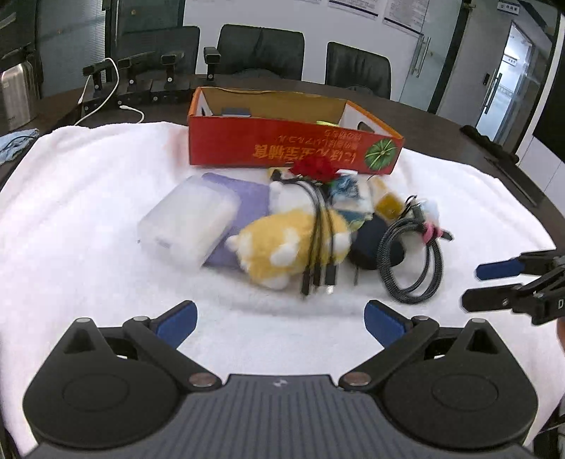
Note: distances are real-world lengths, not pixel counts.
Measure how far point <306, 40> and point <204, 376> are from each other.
121.5 inches.
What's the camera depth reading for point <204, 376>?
2.4 inches.
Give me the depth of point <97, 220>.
9.7 inches.
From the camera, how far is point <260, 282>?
8.4 inches.
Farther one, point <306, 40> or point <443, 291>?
Point <306, 40>.
